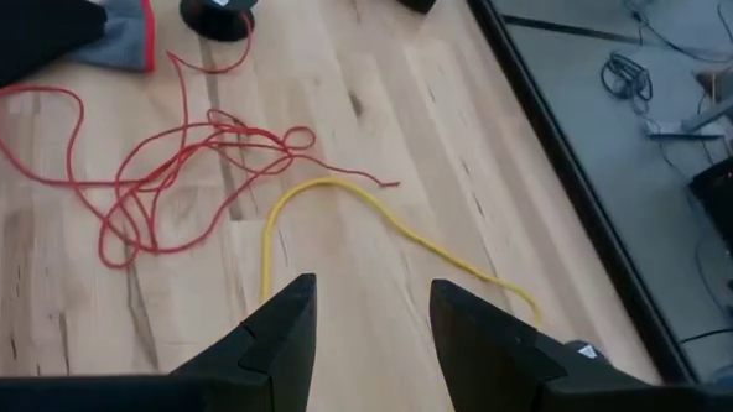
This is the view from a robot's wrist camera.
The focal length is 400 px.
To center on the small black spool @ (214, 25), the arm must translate left.
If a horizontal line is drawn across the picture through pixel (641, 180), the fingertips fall below it.
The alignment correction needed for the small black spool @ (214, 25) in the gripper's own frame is 124 mm to the left and 98 mm up.
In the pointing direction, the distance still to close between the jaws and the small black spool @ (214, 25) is 306 mm.
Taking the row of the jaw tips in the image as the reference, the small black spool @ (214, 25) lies above it.
